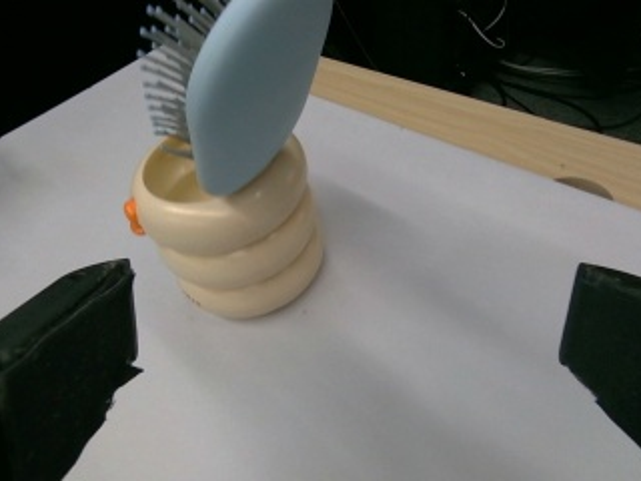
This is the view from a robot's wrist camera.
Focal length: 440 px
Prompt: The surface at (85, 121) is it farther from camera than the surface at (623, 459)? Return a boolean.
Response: True

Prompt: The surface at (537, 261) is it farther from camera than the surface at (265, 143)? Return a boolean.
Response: True

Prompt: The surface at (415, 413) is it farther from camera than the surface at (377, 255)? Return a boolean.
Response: False

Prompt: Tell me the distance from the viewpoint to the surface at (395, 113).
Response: 444 millimetres.

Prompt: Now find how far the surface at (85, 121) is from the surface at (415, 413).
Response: 480 millimetres.

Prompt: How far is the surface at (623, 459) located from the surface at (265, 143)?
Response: 216 millimetres.

